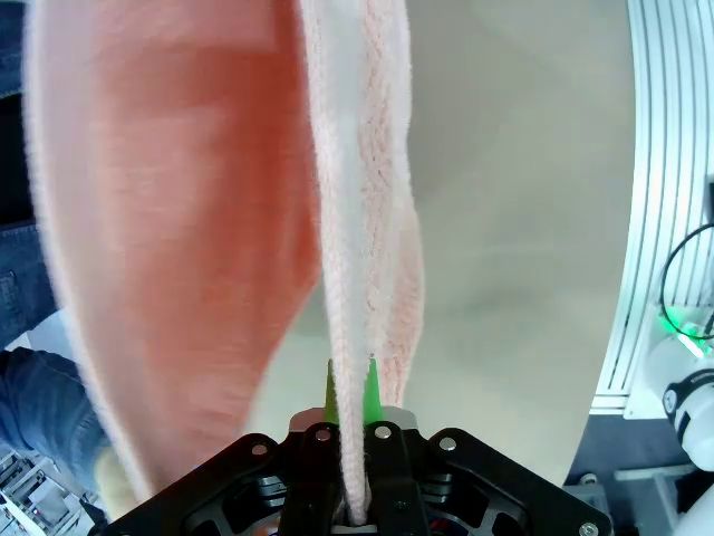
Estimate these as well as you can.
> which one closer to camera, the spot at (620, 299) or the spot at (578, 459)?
The spot at (620, 299)
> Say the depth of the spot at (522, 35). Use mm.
~387 mm
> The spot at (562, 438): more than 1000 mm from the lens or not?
No
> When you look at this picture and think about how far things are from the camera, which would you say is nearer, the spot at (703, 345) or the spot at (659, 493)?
The spot at (703, 345)
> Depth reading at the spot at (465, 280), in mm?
~506 mm
